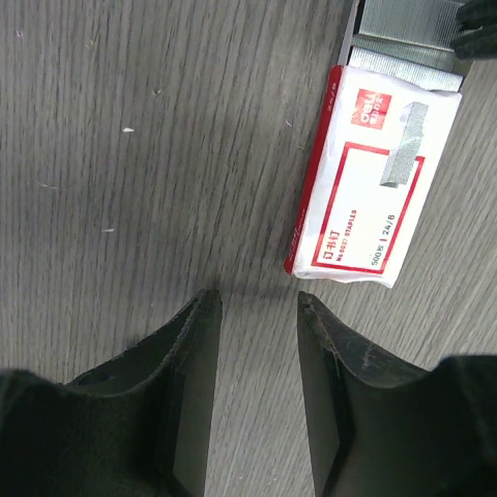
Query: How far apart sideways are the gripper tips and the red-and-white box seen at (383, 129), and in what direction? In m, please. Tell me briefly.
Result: Should be 0.038 m right.
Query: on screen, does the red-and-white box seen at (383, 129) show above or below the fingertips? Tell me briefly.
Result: The red-and-white box seen at (383, 129) appears above the fingertips in the picture.
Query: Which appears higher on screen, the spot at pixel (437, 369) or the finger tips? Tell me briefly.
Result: The finger tips are higher in the picture.
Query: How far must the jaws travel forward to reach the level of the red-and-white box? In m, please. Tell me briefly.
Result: Roughly 0.022 m.
